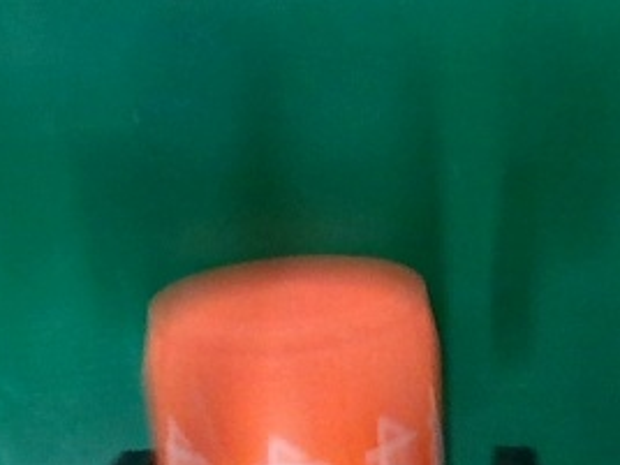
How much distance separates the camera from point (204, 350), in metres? 0.131 metres.
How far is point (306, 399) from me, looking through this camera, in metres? 0.128 metres.
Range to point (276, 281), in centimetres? 14.6 centimetres.
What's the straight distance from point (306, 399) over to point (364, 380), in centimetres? 0.9 centimetres.
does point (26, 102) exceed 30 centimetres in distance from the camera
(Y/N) N.
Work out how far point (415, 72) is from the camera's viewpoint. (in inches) 6.3 inches.
